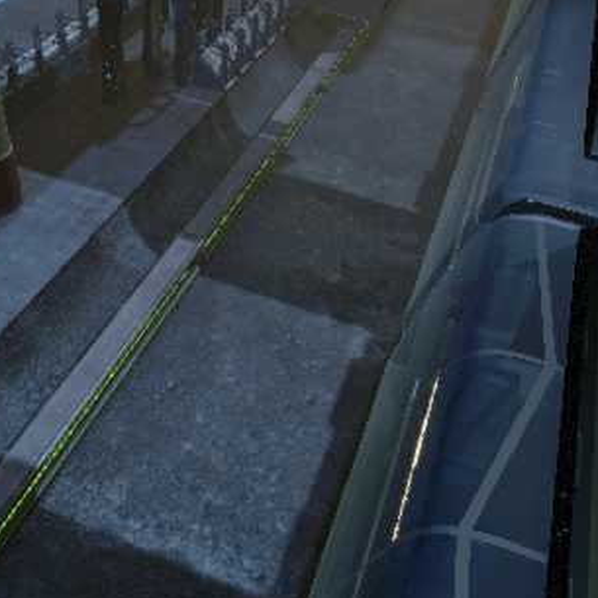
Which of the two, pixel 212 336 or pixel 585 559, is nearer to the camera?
pixel 585 559

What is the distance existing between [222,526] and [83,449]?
2929 millimetres

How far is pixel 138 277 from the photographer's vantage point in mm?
14251

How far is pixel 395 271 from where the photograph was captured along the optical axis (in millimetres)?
16079

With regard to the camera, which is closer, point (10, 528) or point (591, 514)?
point (591, 514)

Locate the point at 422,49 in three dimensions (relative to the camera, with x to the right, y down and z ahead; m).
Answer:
(4.39, -8.98, 26.65)

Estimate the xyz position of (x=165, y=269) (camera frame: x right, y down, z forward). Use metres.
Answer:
(-2.94, -0.56, 13.69)

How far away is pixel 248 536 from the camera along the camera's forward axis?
9955mm

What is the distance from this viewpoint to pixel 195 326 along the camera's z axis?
13.5 meters

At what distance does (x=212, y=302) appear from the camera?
14.2 meters

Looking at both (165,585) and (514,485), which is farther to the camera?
(165,585)

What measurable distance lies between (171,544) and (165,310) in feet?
17.8

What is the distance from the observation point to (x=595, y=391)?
4812mm

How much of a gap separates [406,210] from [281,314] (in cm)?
571

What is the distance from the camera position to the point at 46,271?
1252 centimetres

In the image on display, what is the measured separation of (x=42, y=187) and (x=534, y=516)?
41.6 ft

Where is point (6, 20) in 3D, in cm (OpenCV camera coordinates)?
(-940, -861, 2106)

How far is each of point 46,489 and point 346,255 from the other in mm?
9339

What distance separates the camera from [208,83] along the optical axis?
19.3m

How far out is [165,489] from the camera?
10.4m

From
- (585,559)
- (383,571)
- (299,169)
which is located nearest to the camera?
(585,559)

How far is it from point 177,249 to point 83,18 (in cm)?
986

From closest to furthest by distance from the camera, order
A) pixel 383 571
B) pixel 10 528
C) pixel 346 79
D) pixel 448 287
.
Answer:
1. pixel 383 571
2. pixel 448 287
3. pixel 10 528
4. pixel 346 79
